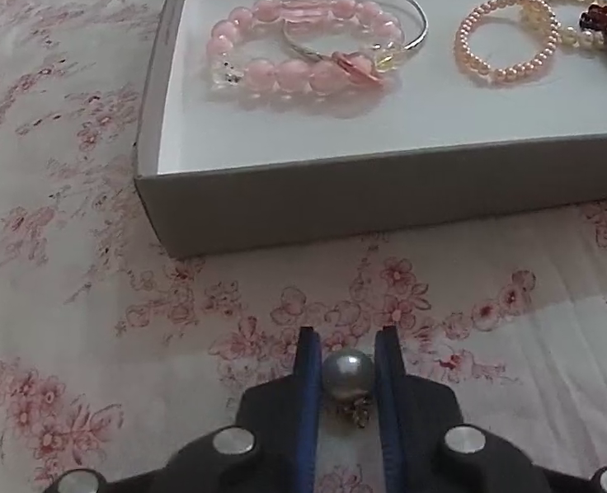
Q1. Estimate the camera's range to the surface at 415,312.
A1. Approximately 5.4 inches.

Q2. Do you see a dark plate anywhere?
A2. no

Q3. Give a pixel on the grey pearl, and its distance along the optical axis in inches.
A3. 348,375, 4.7 inches

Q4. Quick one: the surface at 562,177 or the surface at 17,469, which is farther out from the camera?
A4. The surface at 562,177 lies farther out.

